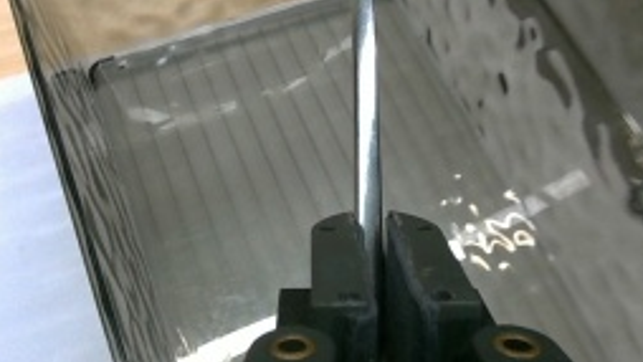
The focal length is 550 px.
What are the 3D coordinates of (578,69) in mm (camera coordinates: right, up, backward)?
(78, 34, -169)

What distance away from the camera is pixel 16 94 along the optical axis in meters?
0.241

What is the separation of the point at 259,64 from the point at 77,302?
0.126m

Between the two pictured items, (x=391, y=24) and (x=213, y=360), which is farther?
(x=391, y=24)

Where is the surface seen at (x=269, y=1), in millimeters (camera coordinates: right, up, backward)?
(-24, 84, -263)

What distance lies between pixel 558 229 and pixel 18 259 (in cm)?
20.5

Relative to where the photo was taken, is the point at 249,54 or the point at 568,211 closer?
the point at 568,211

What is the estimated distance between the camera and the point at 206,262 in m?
0.210

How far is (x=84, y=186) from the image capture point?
0.155 m

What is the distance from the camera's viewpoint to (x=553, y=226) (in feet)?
0.682

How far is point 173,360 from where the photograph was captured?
19.2cm

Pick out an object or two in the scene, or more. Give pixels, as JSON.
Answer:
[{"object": "chopstick", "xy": [365, 107]}]

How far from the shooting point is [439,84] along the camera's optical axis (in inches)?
9.83

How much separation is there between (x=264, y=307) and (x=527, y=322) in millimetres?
99

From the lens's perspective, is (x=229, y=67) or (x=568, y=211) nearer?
(x=568, y=211)

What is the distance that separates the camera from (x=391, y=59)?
25.5 centimetres

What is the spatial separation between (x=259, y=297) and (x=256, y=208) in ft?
0.119

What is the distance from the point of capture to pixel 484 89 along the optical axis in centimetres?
22.3
